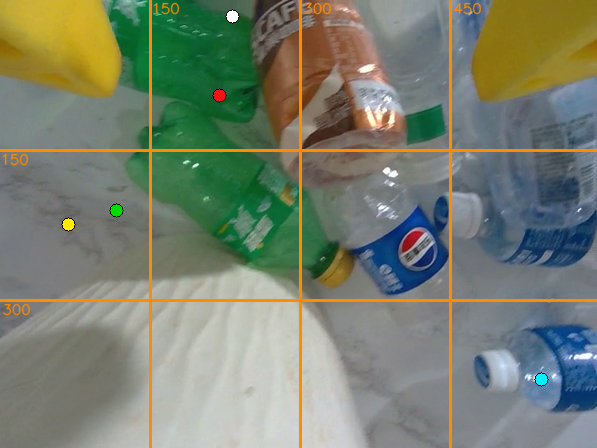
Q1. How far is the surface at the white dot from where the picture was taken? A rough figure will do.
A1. It's about 212 millimetres away.

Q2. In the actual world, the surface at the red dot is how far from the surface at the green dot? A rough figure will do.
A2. The distance is about 127 millimetres.

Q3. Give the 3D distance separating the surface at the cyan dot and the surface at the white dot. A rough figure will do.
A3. My estimate is 336 millimetres.

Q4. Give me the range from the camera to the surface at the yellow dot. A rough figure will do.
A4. Somewhere near 280 millimetres.

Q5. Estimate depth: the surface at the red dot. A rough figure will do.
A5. Roughly 220 millimetres.

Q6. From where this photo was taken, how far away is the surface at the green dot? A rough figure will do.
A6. Approximately 278 millimetres.

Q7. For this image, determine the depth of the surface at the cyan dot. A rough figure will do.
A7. It's about 278 millimetres away.

